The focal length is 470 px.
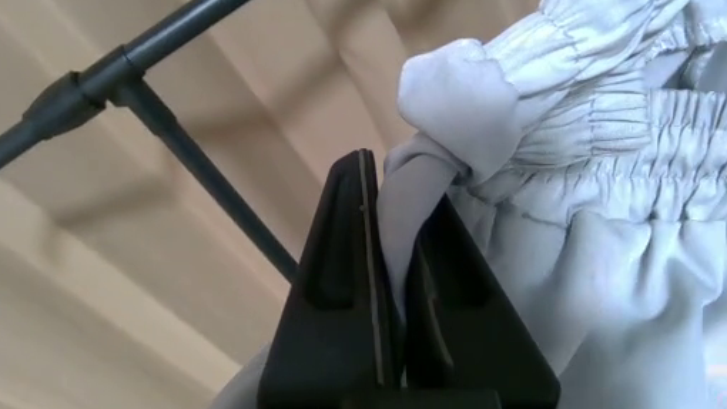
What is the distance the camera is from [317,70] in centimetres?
58.8

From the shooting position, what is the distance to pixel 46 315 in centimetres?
66.0

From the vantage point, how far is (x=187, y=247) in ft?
2.190

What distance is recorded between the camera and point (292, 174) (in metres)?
0.675

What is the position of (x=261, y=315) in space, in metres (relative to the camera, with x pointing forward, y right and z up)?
(0.773, -0.167, -0.183)

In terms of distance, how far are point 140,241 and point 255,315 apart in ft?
0.762

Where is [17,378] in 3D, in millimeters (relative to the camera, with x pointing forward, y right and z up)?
(679, -511, -258)

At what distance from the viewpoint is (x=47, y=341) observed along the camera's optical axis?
673mm

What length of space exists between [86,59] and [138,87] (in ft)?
0.586

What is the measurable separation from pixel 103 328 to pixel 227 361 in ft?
0.646

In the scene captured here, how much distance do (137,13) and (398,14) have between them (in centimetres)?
30.3

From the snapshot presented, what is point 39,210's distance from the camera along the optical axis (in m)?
0.539

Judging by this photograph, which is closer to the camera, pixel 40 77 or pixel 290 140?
pixel 40 77

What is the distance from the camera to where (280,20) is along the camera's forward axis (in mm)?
547

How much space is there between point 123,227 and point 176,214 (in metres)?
0.070

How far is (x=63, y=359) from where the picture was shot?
2.284ft

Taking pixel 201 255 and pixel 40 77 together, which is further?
pixel 201 255

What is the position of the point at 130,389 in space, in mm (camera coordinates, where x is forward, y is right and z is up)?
(776, -389, -310)

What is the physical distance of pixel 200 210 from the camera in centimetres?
65.7

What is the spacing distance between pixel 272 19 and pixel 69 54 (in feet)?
0.742

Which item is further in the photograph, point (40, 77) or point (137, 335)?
point (137, 335)
